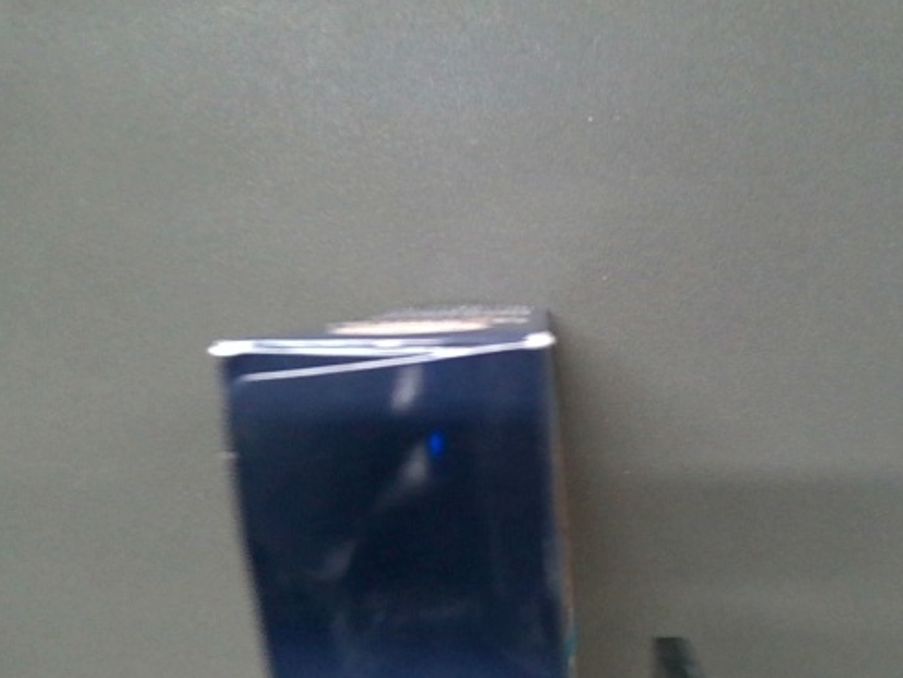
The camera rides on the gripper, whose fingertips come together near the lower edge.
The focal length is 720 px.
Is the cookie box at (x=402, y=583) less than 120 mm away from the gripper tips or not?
yes

